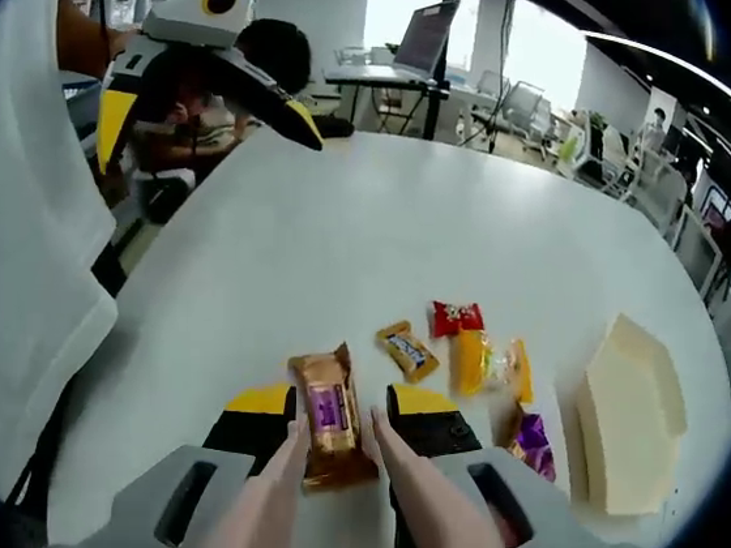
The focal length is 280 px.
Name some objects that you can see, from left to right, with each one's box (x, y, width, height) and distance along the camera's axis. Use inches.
brown snack bar: [288, 343, 91, 148], 4.6 in
laptop: [326, 0, 133, 82], 22.0 in
brown snack bar: [376, 321, 63, 63], 6.6 in
red wrapped candy: [432, 301, 52, 37], 7.3 in
yellow wrapped candy: [453, 330, 38, 65], 6.4 in
office chair: [499, 81, 44, 59], 76.4 in
purple wrapped candy: [508, 414, 48, 67], 4.2 in
yellow wrapped candy: [508, 339, 26, 65], 6.2 in
office chair: [529, 98, 23, 49], 112.5 in

